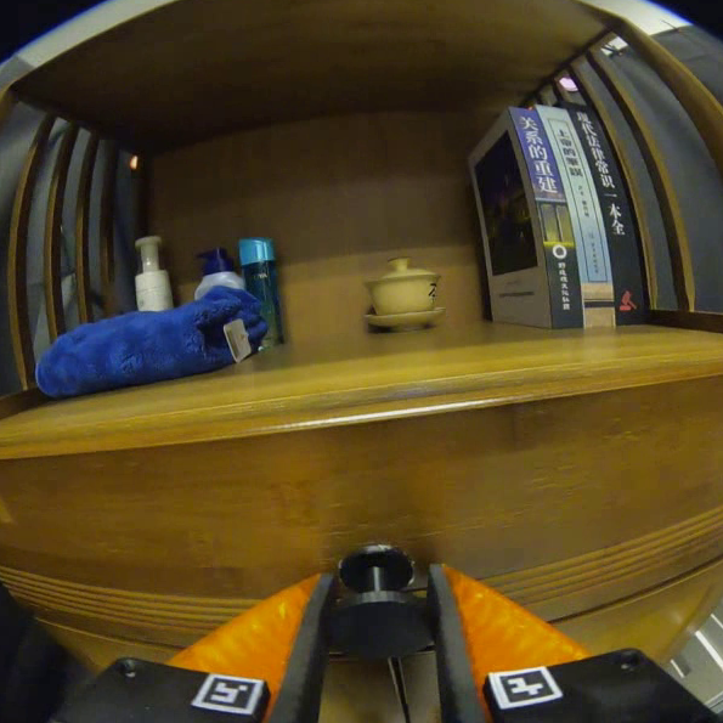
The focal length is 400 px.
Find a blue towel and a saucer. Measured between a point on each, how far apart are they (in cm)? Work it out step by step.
Blue towel: at (143, 345), depth ≈ 23.9 cm
Saucer: at (419, 318), depth ≈ 38.3 cm
Offset across the image ≈ 21.1 cm
Depth offset = 38.3 - 23.9 = 14.4 cm
Straight-line distance = sqrt(offset across the image^2 + depth offset^2) = sqrt(21.1^2 + 14.4^2) = 25.5 cm
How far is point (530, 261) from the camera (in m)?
0.300
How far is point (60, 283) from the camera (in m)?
0.267
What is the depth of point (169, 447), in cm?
13.9
